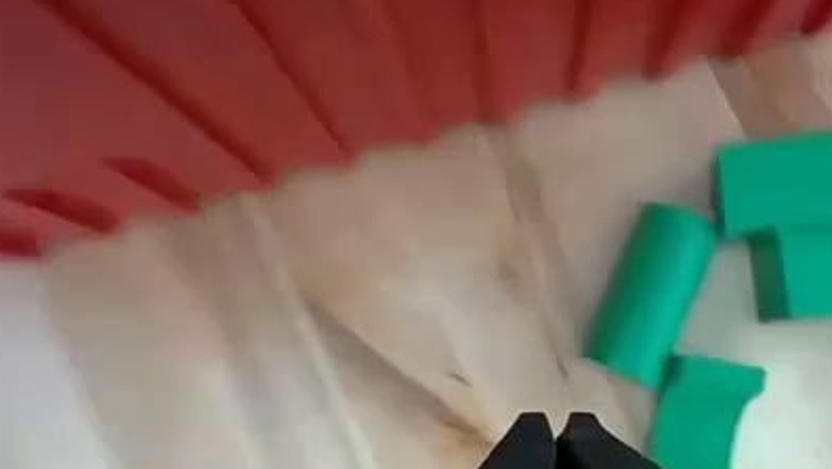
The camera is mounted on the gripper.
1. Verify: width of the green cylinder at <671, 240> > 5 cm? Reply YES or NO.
NO
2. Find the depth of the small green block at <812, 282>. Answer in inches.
9.1 in
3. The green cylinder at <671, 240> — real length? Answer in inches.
2.5 in
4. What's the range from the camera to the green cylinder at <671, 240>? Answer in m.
0.241 m
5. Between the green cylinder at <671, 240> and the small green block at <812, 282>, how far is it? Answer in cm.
4.9 cm
